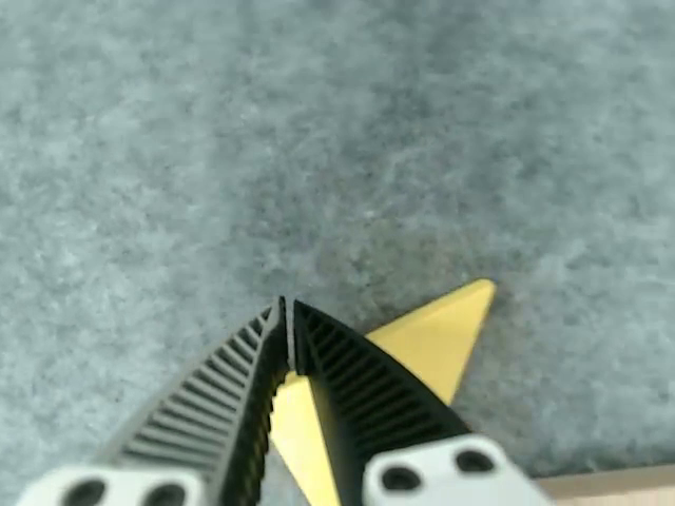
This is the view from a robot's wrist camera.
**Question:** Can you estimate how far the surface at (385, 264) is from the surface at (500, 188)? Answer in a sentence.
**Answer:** From the surface at (500, 188) to the surface at (385, 264) it is 38 mm.

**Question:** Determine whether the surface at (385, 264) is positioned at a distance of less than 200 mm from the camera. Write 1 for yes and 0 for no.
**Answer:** 1

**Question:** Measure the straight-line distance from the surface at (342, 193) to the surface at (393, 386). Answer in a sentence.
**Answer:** As the crow flies, the surface at (342, 193) to the surface at (393, 386) is 62 mm.

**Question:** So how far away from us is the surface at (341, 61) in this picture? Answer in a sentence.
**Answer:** The camera is separated from the surface at (341, 61) by 128 mm.

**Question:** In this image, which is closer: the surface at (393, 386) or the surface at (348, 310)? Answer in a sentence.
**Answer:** The surface at (393, 386) and the surface at (348, 310) differ in depth, and the closer of them is the surface at (393, 386).

